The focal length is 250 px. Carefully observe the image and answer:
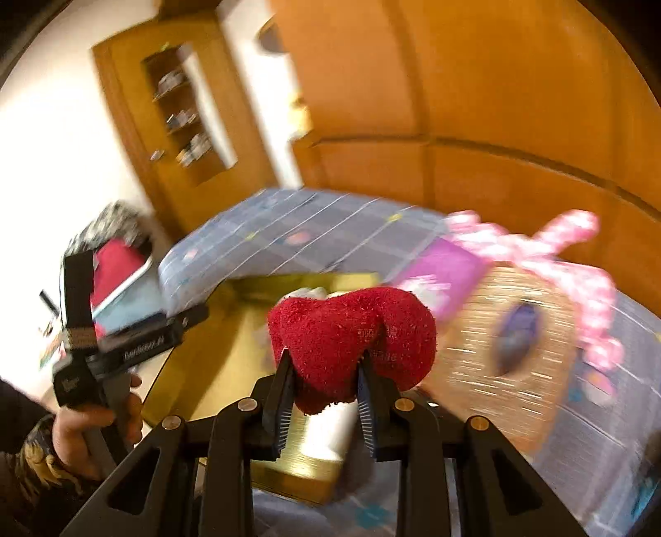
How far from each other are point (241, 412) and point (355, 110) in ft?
2.102

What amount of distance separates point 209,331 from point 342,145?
0.566 metres

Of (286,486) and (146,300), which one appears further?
(146,300)

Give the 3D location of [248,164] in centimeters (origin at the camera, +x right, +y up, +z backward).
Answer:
(-61.0, 97.9, -178.9)

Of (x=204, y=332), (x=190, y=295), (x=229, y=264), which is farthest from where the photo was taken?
(x=229, y=264)

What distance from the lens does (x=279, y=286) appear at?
1.309 ft

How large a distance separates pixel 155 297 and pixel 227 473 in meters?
1.689

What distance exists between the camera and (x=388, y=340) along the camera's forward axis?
106mm

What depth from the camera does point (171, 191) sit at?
1.484m

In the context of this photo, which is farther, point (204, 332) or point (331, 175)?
point (331, 175)

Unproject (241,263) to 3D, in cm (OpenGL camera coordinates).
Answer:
(-19.0, 5.5, -55.6)

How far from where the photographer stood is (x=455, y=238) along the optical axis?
0.865 ft

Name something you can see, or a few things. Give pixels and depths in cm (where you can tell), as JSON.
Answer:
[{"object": "gold tray", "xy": [248, 289], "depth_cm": 43.0}, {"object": "ornate tissue box", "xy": [517, 351], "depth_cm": 14.3}, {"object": "pink spotted plush", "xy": [590, 286]}, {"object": "red plush heart", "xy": [351, 331], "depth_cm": 10.6}, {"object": "purple box", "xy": [446, 277], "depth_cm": 22.3}]

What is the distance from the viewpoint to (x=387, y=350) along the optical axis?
0.106 metres

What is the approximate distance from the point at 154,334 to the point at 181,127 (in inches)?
103.12

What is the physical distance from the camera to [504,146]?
306mm

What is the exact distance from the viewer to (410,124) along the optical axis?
1.399ft

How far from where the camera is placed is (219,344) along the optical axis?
0.377m
